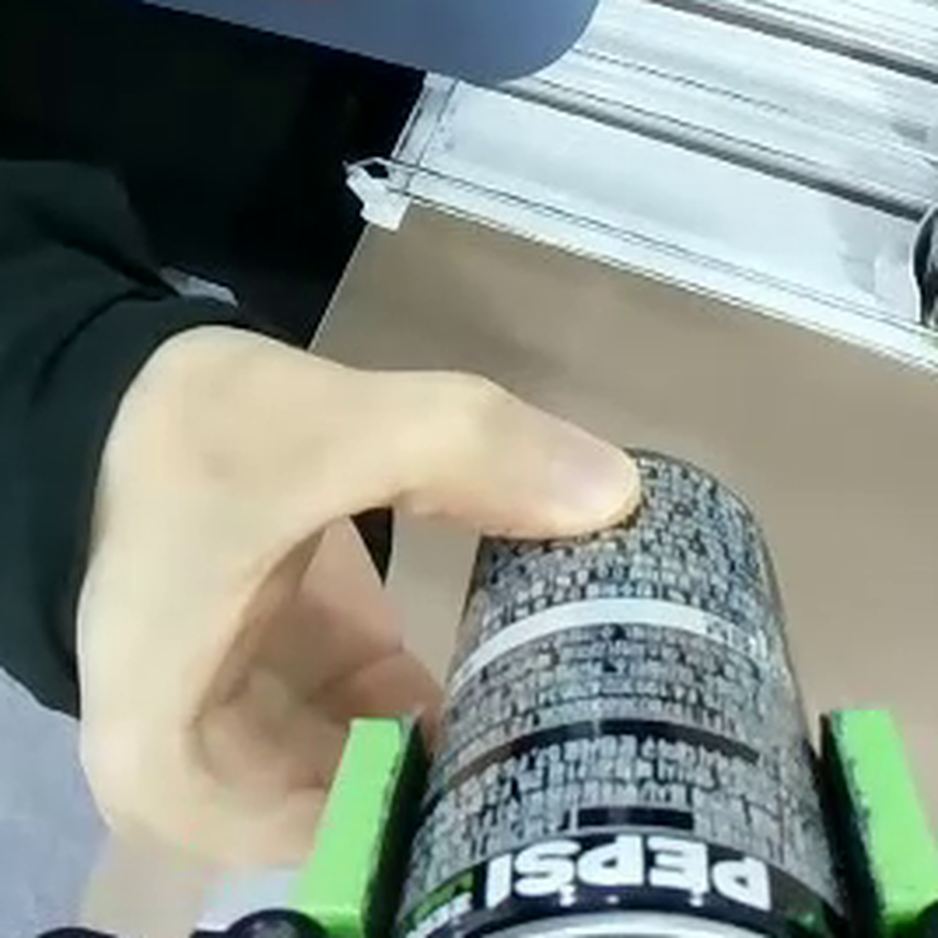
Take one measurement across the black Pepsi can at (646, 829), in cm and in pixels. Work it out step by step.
True size ≈ 4.5 cm
Edge pixels: (411, 829), (831, 829)
Size in pixels = 831 - 411 = 420 px
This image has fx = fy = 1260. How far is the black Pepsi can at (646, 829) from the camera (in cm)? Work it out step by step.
Distance = focal length · true size / size in pixels = 1260 · 4.5 / 420 = 13.5 cm
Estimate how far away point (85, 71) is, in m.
0.500
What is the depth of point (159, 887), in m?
0.555
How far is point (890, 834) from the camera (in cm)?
12.1
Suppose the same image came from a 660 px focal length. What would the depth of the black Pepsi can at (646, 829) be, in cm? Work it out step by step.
Distance = focal length · true size / size in pixels = 660 · 4.5 / 420 = 7.1 cm
